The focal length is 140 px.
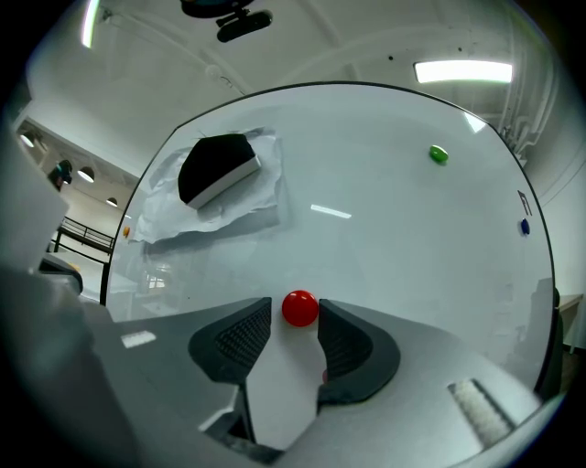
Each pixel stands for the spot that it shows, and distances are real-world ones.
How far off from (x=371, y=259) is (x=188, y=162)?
0.803 ft

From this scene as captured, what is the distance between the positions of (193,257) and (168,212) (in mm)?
110

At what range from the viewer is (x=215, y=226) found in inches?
5.63

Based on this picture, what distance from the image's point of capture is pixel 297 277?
0.117 meters

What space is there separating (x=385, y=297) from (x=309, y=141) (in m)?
0.205

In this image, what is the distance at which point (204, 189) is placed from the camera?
14.8 cm

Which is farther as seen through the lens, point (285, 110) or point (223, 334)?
point (285, 110)

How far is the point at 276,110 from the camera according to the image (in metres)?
0.229

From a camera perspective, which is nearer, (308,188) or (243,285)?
(243,285)

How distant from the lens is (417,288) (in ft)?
0.303

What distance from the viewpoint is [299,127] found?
0.189m

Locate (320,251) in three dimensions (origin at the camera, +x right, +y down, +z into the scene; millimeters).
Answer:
(24, 18, 121)

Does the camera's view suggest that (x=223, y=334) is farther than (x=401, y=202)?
No

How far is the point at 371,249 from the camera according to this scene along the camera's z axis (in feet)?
0.369

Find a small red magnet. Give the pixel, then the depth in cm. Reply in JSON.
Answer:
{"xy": [299, 308], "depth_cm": 10.7}

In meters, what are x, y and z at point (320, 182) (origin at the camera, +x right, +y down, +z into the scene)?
(0.028, -0.055, 0.146)

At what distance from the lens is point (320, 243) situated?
0.405 feet

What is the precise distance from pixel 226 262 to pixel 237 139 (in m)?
0.150
